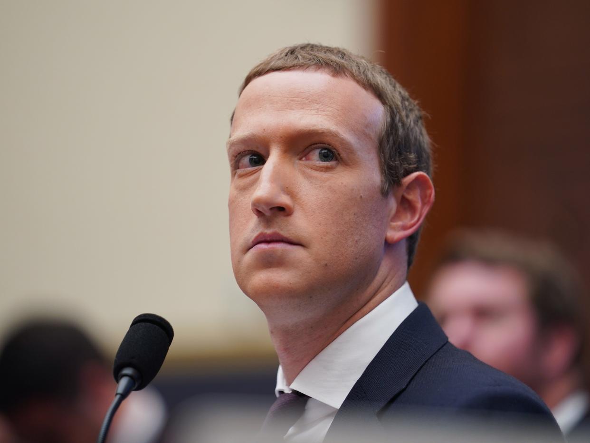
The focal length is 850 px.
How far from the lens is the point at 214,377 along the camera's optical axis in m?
5.39

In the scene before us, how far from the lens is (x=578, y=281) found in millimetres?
5062

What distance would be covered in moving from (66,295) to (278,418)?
392 centimetres

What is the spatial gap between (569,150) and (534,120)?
317mm

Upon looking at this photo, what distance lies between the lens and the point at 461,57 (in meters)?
5.67

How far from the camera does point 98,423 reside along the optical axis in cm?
370

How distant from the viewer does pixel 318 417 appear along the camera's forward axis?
2072 millimetres

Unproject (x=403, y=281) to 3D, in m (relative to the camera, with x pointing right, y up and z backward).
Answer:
(0.29, -0.16, -2.33)

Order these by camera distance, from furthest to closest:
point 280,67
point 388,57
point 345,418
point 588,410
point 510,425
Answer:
point 388,57 > point 588,410 > point 280,67 > point 345,418 > point 510,425

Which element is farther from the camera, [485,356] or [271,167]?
[485,356]

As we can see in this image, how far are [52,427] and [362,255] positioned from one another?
2.06m

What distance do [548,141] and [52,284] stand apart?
3.37 metres

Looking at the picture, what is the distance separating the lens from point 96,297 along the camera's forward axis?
5.69 m

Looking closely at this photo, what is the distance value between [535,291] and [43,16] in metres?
3.96

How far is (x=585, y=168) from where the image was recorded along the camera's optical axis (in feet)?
17.4

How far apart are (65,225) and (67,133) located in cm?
63

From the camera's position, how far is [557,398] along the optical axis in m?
3.57

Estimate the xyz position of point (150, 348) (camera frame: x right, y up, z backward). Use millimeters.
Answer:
(-343, -303, -2035)

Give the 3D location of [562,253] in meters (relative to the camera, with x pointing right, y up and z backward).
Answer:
(1.64, -0.19, -5.23)

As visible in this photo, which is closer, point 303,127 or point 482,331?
point 303,127

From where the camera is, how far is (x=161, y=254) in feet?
18.8

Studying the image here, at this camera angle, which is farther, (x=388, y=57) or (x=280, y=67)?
(x=388, y=57)

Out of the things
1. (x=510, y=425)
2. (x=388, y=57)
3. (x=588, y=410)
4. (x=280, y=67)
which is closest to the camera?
(x=510, y=425)
